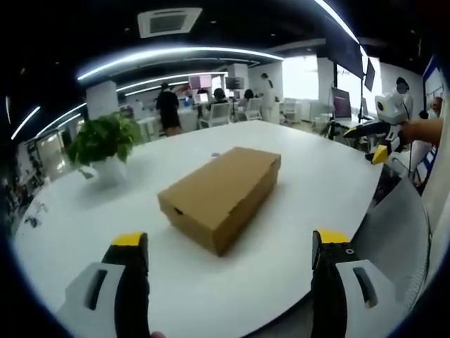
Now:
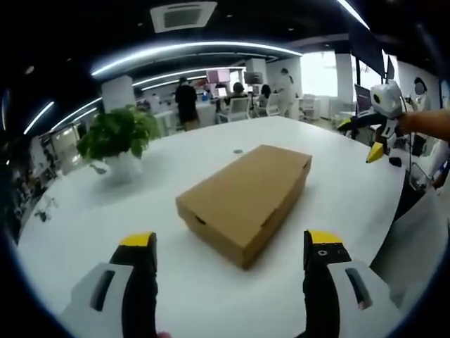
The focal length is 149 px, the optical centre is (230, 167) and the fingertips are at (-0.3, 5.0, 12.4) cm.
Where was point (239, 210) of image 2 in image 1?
[211, 201]
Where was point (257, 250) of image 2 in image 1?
[229, 236]
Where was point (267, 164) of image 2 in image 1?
[238, 163]
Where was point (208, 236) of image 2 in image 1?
[186, 227]
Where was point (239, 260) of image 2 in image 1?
[212, 245]
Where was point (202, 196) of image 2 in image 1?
[180, 191]
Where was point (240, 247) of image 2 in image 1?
[210, 230]
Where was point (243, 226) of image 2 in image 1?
[213, 213]
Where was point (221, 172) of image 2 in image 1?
[197, 171]
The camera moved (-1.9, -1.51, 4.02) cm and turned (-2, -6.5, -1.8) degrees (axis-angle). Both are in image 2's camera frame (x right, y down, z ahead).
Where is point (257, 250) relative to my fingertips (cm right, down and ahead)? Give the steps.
In image 1: (229, 236)
Lens distortion: too large to triangulate
Depth ≈ 21.6 cm
Right of the camera ≈ 4.5 cm
Down from the camera ≈ 13.6 cm
From the fingertips = (right, down, depth) - fingertips = (4.5, 13.6, 21.6) - (-0.3, 5.0, 12.4) = (4.8, 8.6, 9.2) cm
Between the fingers? no
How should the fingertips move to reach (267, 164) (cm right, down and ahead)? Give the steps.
In image 1: (238, 163)
Lens distortion: small
Corrected for the turn = (238, 163) rotated by (2, 6.5, 1.8) degrees = (255, 158)
Disparity in x = 255 - 267 = -12 px
Pixels from centre = 255 - 230 = 25 px
Depth = (focal length × move right - pixels from centre × move ahead) / disparity = (149 × (-1.9) - 25 × 4.02) / (-12) = (-283.1 - 100.5) / (-12) = -383.6 / (-12) = 32.0 cm
Right of the camera ≈ 8.1 cm
Down from the camera ≈ -0.7 cm
From the fingertips = (right, down, depth) - fingertips = (8.1, -0.7, 32.0) - (-0.3, 5.0, 12.4) = (8.4, -5.7, 19.6) cm
Between the fingers? no
